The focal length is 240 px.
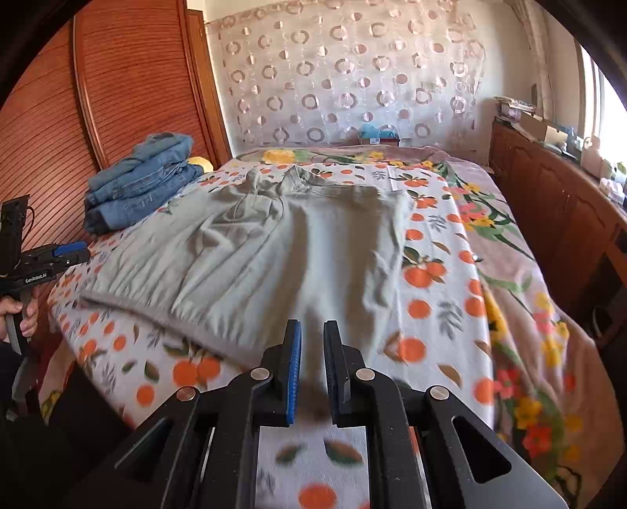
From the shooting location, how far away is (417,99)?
58.92 inches

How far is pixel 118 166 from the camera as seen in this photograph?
32.3 centimetres

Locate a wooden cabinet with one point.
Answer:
(556, 203)

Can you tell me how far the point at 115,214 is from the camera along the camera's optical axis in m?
0.34

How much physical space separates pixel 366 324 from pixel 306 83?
2.18 metres

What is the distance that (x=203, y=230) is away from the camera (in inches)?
11.16

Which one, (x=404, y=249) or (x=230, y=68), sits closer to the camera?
(x=404, y=249)

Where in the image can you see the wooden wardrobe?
(118, 98)

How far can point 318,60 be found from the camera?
1.46 m

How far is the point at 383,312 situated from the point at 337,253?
83mm

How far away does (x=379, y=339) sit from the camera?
0.528ft

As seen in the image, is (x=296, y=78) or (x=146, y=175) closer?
(x=146, y=175)

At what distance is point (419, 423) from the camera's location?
0.202 feet

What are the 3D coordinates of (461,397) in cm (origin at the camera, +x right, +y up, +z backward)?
(9.7, -8.6, -11.7)

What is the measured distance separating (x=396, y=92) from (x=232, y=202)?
1.96 m

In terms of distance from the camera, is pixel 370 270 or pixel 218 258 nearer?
pixel 370 270

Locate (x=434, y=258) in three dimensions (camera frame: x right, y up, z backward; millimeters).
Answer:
(121, 7, -215)

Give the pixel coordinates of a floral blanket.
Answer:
[521,282]

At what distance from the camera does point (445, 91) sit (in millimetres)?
1341

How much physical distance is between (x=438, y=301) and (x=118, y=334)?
310 mm
